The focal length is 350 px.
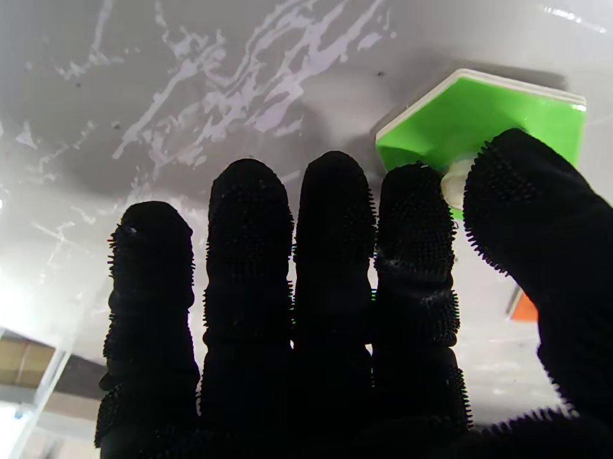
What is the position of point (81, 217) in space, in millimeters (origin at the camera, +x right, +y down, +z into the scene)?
(-94, -5, 150)

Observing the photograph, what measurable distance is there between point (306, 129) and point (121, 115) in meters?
0.052

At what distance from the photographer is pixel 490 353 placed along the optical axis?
22.6 cm

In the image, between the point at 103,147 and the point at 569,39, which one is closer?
the point at 569,39

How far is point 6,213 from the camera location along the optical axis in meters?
0.157

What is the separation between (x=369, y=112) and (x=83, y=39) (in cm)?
6.7

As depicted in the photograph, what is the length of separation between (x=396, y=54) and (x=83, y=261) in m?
0.188

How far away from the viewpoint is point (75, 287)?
22.6 centimetres

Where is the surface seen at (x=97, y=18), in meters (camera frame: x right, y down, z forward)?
(-0.044, -0.045, 0.076)

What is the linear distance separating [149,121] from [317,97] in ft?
0.159

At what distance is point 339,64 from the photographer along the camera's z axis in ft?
0.249

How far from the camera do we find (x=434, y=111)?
80 millimetres

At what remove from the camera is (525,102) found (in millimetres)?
74

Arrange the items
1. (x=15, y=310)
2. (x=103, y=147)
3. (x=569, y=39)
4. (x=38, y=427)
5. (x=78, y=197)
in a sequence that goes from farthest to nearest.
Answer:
(x=38, y=427), (x=15, y=310), (x=78, y=197), (x=103, y=147), (x=569, y=39)

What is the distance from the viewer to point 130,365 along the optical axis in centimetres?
9.5

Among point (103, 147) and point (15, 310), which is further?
point (15, 310)

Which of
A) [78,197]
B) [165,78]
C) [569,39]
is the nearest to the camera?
[569,39]

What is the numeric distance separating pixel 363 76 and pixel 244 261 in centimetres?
5.0

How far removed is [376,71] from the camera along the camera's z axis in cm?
7.6

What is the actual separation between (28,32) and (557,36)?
0.113 m

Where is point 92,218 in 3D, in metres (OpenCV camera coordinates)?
(-0.089, -0.004, 0.150)

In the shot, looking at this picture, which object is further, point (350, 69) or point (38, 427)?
point (38, 427)

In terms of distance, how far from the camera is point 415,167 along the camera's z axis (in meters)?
0.093
